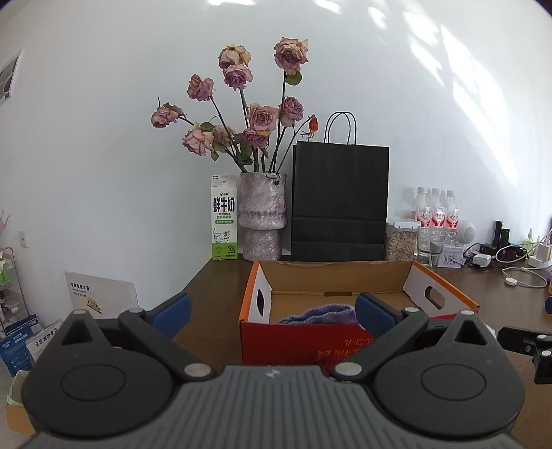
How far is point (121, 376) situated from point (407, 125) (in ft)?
2.930

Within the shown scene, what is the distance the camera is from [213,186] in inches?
27.05

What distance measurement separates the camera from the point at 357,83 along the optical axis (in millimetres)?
692

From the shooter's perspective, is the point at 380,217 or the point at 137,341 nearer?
the point at 137,341

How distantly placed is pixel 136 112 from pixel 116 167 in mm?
211

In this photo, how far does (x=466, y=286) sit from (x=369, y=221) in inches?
12.68

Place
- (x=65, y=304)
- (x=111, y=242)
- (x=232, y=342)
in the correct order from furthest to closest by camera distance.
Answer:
(x=65, y=304)
(x=111, y=242)
(x=232, y=342)

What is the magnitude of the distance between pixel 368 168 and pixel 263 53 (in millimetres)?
498

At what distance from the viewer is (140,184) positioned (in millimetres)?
796

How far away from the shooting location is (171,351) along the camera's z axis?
67mm

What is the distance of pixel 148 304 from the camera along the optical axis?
88.2cm

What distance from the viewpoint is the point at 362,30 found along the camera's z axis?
0.647 m

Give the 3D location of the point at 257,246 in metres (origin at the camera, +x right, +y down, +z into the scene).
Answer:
(-0.044, 0.043, 0.701)

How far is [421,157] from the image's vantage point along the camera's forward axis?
722 mm

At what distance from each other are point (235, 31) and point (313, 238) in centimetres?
73.4

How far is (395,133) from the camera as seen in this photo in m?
0.715

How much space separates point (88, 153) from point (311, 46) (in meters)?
0.900

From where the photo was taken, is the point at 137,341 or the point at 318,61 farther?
the point at 318,61

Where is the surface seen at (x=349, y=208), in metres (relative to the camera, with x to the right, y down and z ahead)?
(0.200, -0.060, 0.662)

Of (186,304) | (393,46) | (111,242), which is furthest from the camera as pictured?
(111,242)

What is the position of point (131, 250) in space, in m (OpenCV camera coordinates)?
(-0.522, 0.071, 0.844)

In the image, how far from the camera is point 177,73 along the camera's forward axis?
0.716m

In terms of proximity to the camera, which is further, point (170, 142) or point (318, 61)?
point (170, 142)
